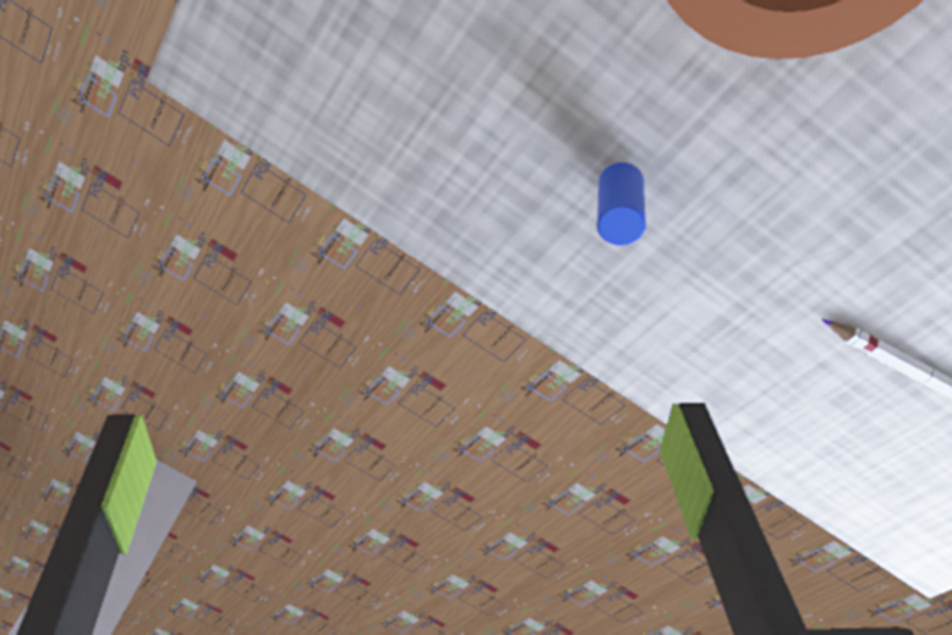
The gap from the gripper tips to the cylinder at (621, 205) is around 22 cm.
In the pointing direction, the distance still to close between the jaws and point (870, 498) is 19 cm.
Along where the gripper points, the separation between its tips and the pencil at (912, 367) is 19 cm.
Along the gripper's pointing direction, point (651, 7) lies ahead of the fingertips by 23 cm.
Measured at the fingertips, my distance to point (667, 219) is 28 cm.
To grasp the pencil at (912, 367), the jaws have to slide right.
